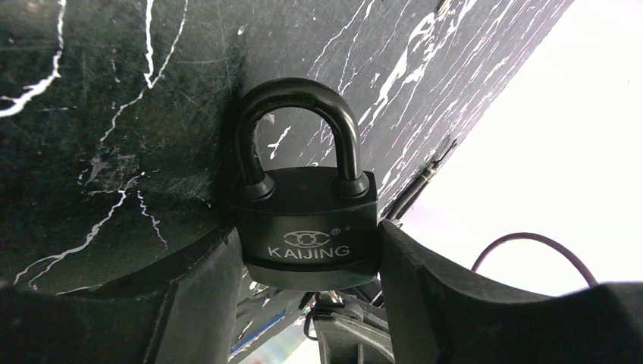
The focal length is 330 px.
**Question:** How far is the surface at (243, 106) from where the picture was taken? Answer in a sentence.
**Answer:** The surface at (243, 106) is at a depth of 3.8 in.

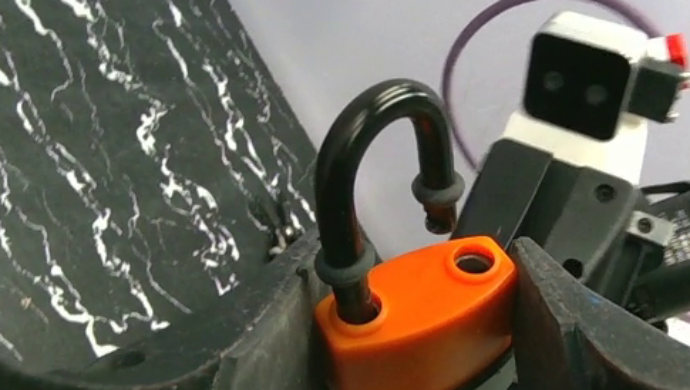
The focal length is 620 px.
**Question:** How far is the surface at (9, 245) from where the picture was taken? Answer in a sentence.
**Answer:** The surface at (9, 245) is at a depth of 17.6 in.

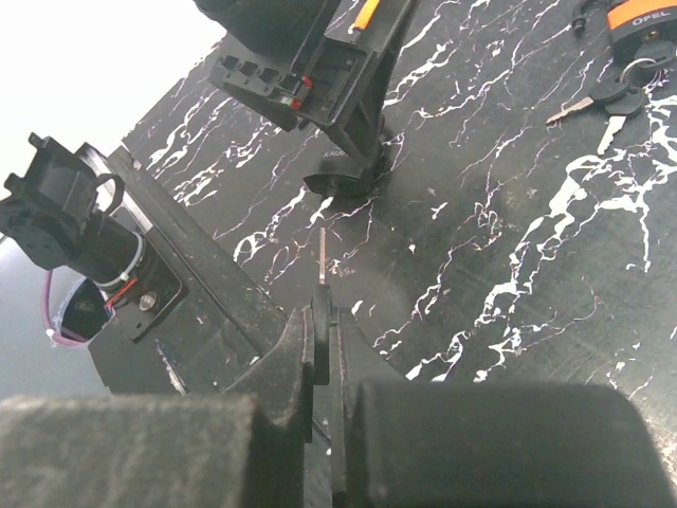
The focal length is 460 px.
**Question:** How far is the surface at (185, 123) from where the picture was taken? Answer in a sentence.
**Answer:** The surface at (185, 123) is at a depth of 23.0 in.

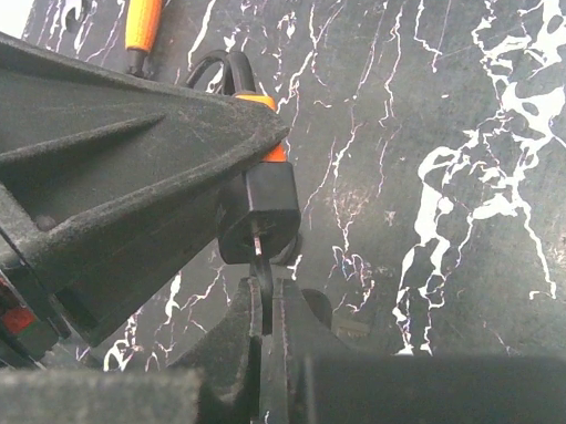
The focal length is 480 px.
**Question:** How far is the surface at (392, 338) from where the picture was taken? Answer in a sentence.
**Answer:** The surface at (392, 338) is at a depth of 9.4 in.

